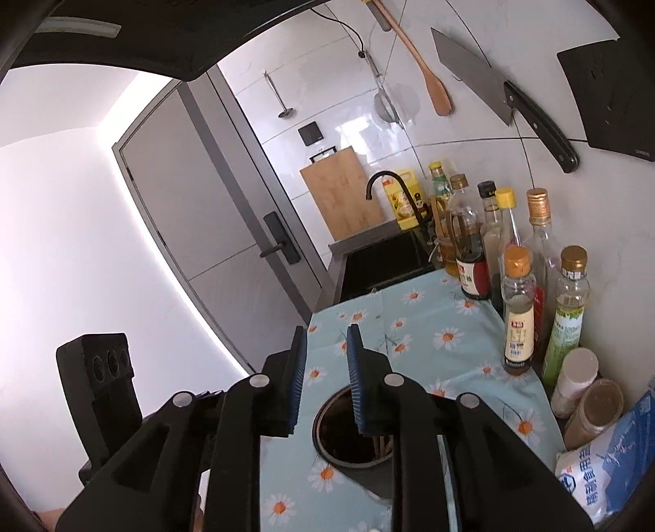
more remote of point <299, 59> and point <138, 136>: Point <138, 136>
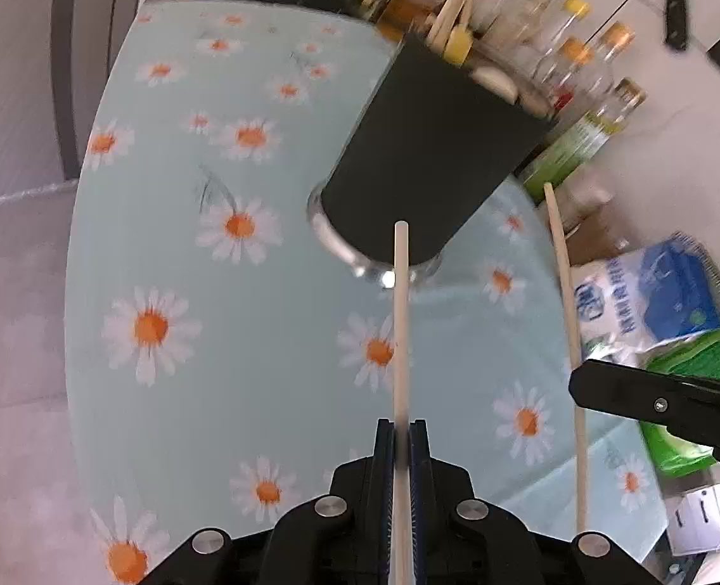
more remote of point <489, 183> and point <661, 249>: Point <661, 249>
